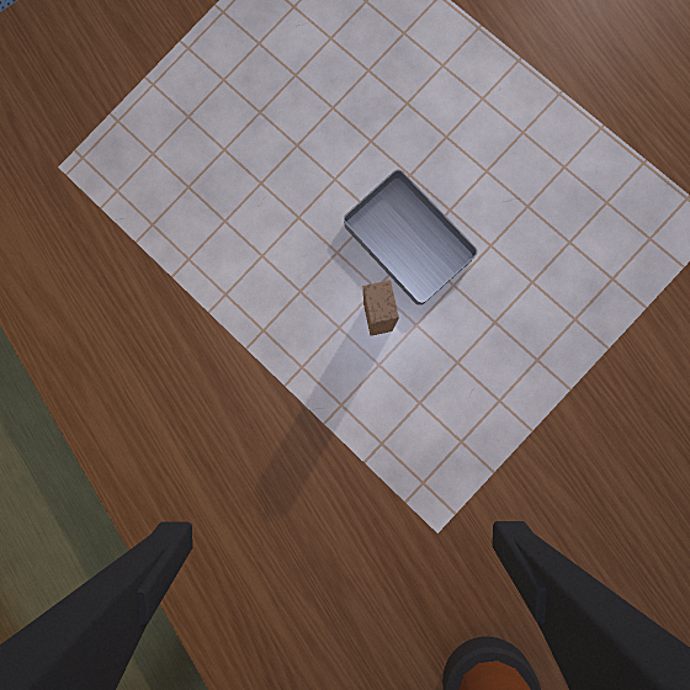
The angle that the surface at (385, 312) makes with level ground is 1°.
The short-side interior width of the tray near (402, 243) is 3.1 inches.
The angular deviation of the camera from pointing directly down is 5°.
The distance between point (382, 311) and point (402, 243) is 5.5 inches.
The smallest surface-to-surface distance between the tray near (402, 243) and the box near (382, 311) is 0.9 inches.
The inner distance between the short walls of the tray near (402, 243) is 4.7 inches.
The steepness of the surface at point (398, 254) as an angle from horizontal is 0°.
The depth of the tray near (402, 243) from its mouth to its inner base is 0.7 inches.
